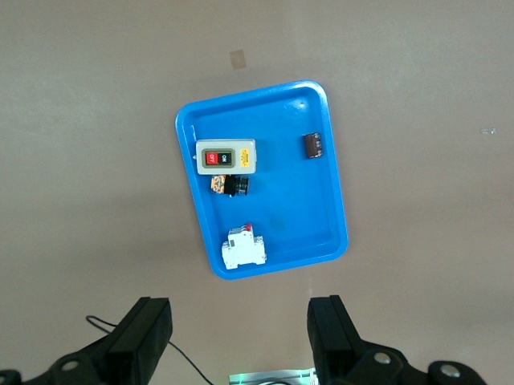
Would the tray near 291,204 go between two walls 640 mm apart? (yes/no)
yes

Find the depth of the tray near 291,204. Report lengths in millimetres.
around 602 mm

